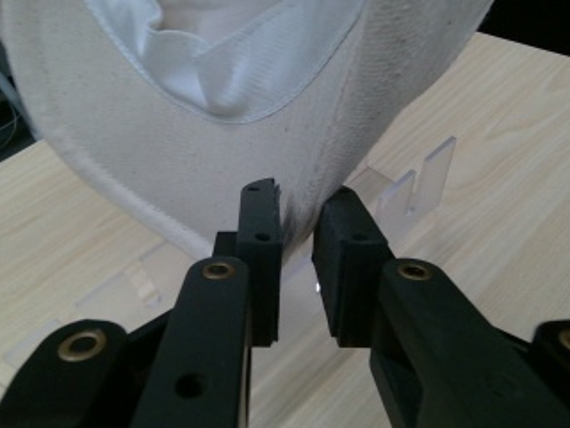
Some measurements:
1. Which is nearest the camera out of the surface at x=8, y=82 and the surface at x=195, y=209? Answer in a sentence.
In the depth comparison of the surface at x=8, y=82 and the surface at x=195, y=209, the closer one is the surface at x=195, y=209.
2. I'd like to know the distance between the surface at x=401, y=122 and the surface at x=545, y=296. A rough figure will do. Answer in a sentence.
The estimated distance from the surface at x=545, y=296 to the surface at x=401, y=122 is 18 cm.
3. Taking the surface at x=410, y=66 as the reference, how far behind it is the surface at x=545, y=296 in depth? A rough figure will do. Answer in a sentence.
Along the optical axis, the surface at x=545, y=296 is offset behind the surface at x=410, y=66 by 15 cm.
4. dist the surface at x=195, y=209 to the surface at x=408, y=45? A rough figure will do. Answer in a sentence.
Measured point to point, the surface at x=195, y=209 and the surface at x=408, y=45 are 12 cm apart.
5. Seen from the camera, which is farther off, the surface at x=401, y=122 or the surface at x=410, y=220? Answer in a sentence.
Of the two, the surface at x=401, y=122 and the surface at x=410, y=220, the farther is the surface at x=401, y=122.
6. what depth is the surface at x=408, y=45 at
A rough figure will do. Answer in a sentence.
The camera sees the surface at x=408, y=45 at a depth of 8 cm.
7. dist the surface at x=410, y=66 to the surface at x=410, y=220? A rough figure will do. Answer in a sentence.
The surface at x=410, y=66 and the surface at x=410, y=220 sit about 19 cm from each other.
